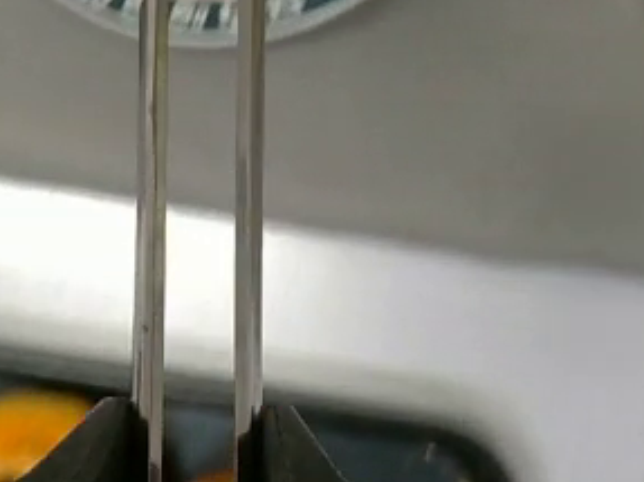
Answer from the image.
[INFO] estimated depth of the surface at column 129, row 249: 0.36 meters
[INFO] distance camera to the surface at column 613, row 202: 0.34 meters
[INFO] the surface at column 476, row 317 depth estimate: 0.35 meters
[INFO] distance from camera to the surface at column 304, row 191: 0.34 meters
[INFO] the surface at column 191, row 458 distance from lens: 0.36 meters
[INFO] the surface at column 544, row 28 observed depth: 0.34 meters
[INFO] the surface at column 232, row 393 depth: 0.35 meters
